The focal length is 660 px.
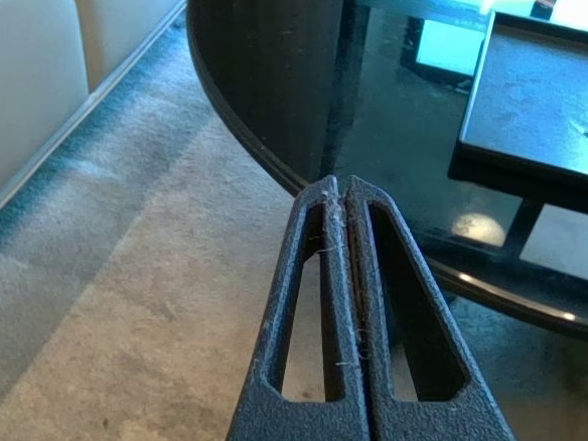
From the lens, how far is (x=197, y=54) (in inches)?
25.99

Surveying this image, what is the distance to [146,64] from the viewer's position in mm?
1430

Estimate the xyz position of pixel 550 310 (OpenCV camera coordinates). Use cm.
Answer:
(18.1, 6.5, 46.7)

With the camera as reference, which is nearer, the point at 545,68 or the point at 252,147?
the point at 252,147

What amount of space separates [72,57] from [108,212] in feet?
0.851

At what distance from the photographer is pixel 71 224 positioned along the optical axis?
1.095 metres

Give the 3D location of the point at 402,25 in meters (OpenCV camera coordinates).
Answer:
(0.118, -0.213, 0.727)

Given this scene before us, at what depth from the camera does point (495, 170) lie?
0.568 m

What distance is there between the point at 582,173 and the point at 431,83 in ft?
0.583

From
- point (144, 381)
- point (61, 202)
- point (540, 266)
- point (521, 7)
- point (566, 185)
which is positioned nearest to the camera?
point (540, 266)

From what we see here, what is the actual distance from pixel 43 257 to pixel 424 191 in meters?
0.709

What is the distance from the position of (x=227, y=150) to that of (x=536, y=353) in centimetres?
64.7

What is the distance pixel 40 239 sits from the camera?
106.4cm

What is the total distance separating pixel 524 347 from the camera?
958mm

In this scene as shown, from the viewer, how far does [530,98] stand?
2.093ft

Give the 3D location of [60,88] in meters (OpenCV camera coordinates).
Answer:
(-0.361, -0.203, 1.011)

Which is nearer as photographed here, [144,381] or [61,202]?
[144,381]

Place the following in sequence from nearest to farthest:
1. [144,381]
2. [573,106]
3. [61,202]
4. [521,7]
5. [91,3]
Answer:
1. [573,106]
2. [521,7]
3. [144,381]
4. [91,3]
5. [61,202]

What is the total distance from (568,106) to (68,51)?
2.375ft

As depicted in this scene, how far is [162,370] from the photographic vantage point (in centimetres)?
90.1

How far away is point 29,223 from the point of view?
109.0cm

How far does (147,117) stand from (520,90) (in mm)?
837

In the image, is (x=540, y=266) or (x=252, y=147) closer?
(x=540, y=266)
